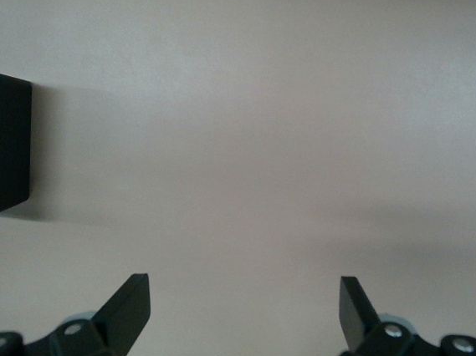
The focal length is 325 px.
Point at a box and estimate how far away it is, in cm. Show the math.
Position in the image: (13, 145)
Endpoints: (16, 78), (16, 205)
Size in pixels = 205 − 78 = 127 px
Actual size ≈ 22.3 cm
Distance from the camera = focal length × actual size / size in pixels = 325 × 22.3 / 127 = 57.1 cm
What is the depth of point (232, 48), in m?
0.566
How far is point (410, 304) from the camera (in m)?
0.612
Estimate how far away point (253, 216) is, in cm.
60.1
